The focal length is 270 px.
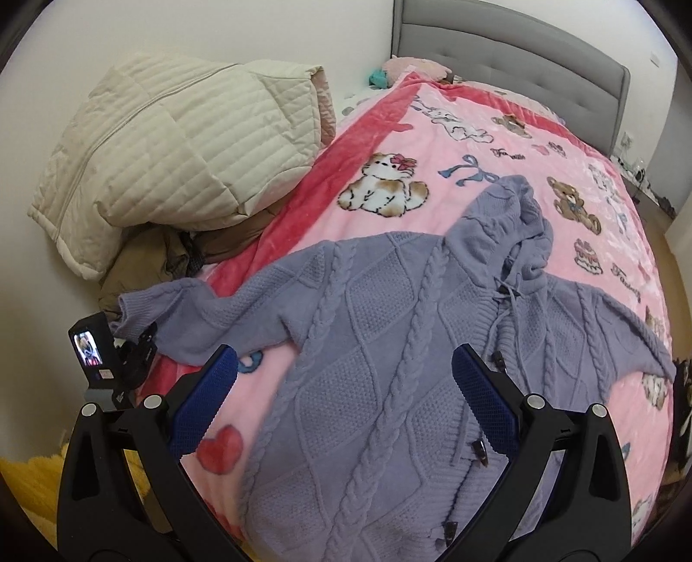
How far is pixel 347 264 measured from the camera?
1.335ft

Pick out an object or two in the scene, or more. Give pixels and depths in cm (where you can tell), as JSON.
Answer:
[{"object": "pink blanket", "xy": [476, 143], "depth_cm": 69.2}, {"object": "grey headboard", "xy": [519, 56]}, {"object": "cream quilted jacket", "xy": [173, 151], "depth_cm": 25.8}, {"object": "tan coat", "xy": [143, 268], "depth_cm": 31.8}, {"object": "yellow rug", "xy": [26, 489]}, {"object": "lavender cable-knit hooded cardigan", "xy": [389, 346]}]

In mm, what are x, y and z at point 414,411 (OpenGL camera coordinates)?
(82, -164, -281)

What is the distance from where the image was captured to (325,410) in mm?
293

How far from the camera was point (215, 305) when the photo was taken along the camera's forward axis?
1.155 ft

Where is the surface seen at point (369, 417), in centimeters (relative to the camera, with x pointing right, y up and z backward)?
(2.8, -17.0, -28.4)

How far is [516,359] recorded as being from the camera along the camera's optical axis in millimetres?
311

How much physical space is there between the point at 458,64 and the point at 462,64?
23 millimetres

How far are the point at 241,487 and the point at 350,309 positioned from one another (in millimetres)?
297

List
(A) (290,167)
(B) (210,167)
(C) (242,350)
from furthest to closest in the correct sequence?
1. (A) (290,167)
2. (C) (242,350)
3. (B) (210,167)

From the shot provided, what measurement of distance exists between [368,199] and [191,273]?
36.5cm

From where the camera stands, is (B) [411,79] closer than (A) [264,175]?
No

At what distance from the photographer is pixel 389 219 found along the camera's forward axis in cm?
49.1

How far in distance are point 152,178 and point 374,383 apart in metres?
0.375

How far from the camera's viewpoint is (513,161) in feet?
2.116

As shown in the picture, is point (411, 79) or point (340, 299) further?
point (411, 79)

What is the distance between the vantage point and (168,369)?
1.084 ft

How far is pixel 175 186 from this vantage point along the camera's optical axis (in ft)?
0.880
